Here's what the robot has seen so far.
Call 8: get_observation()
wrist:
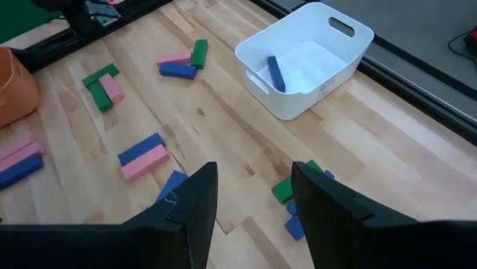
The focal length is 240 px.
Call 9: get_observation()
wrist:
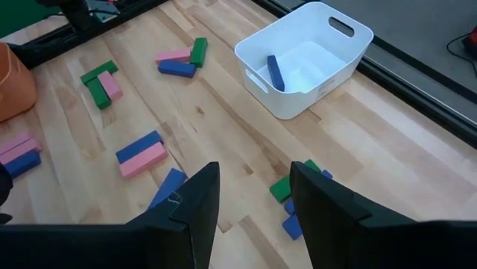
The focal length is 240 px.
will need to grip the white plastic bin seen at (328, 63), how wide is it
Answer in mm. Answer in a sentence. Width-wise, the white plastic bin seen at (328, 63) comes in at 211 millimeters.
